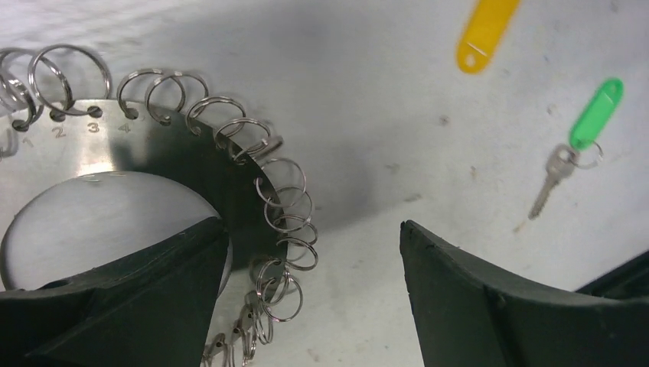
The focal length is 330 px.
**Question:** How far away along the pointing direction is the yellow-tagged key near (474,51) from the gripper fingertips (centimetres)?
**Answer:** Close to 7.7 centimetres.

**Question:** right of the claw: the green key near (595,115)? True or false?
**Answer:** true

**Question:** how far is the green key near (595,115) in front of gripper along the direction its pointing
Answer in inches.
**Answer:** Close to 3.5 inches.

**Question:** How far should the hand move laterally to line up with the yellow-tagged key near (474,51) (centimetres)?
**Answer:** 8.0 centimetres right, roughly.

